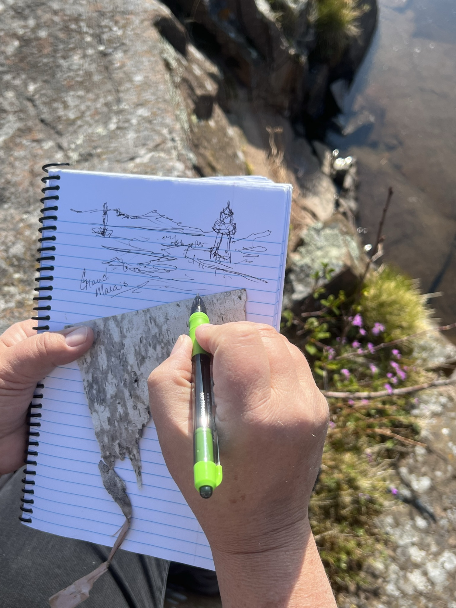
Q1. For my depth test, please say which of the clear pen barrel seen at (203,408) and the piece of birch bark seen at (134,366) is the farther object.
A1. The piece of birch bark

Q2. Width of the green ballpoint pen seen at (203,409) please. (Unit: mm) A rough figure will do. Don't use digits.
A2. Eleven millimetres

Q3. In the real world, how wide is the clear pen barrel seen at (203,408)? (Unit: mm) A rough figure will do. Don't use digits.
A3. Eleven millimetres

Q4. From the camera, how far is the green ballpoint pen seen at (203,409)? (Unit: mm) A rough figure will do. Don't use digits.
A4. Two hundred seventy-one millimetres

